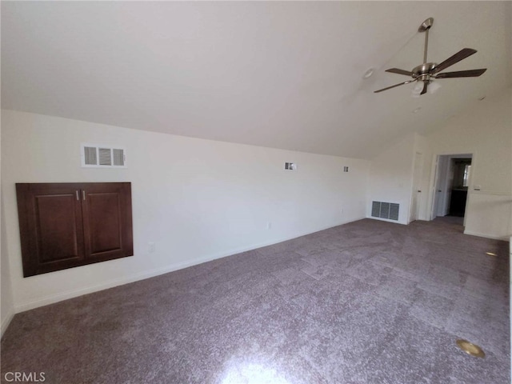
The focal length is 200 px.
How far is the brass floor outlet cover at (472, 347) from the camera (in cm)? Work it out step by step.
Endpoints: (456, 341), (485, 355)
Actual size ≈ 26.6 cm
Size in pixels = √((485 − 456)² + (355 − 341)²) = 32 px
Distance = focal length × actual size / size in pixels = 200 × 26.6 / 32 = 166.2 cm
